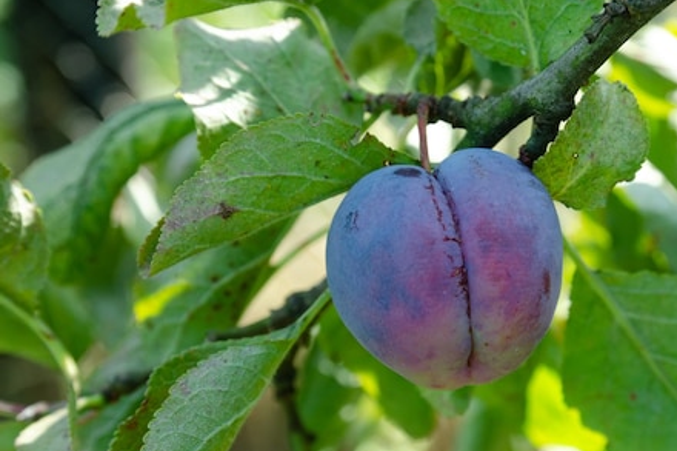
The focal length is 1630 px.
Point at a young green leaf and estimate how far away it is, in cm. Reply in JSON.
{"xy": [262, 182], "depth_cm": 31.2}
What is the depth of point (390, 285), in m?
0.295
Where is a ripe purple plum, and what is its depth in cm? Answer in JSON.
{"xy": [446, 267], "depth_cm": 29.4}
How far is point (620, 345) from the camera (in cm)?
36.9
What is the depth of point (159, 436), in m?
0.306
